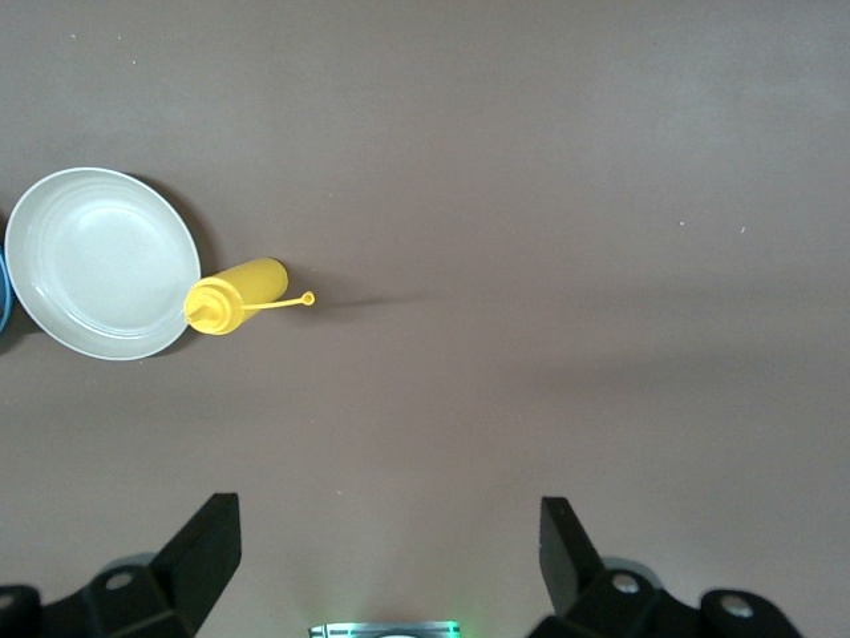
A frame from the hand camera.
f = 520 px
1. Figure out whether the yellow squeeze bottle at (x=229, y=298) lies left or right of the hand.
It's left for the yellow squeeze bottle at (x=229, y=298).
2. depth from camera for the yellow squeeze bottle at (x=229, y=298)
About 401 millimetres from the camera.
3. As the gripper's camera sees it, which way, up or down, to aim at the yellow squeeze bottle at (x=229, y=298)?
Move up in the image.
